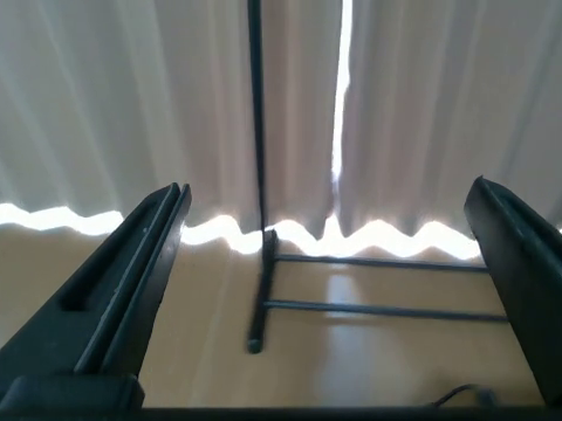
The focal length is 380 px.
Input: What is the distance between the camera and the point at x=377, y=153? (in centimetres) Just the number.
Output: 96.3
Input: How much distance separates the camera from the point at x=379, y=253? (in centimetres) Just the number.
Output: 108.3
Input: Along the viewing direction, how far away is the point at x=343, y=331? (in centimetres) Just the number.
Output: 89.6
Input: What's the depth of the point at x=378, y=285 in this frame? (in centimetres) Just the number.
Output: 99.7
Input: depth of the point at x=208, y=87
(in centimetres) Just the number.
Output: 91.7
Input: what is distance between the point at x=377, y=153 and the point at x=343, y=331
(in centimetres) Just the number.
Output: 44.3
